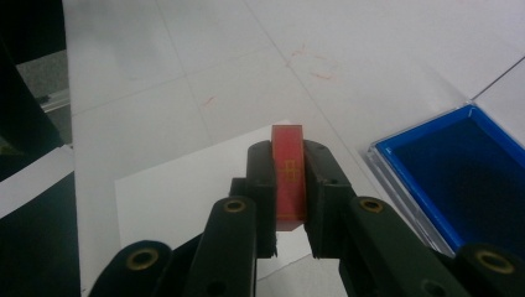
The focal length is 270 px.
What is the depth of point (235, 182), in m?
0.088
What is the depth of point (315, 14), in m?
0.285
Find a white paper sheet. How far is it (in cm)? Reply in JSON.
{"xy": [180, 186], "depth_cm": 19.7}
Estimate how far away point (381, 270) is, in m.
0.052
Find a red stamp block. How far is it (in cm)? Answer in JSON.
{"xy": [289, 177], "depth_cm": 9.1}
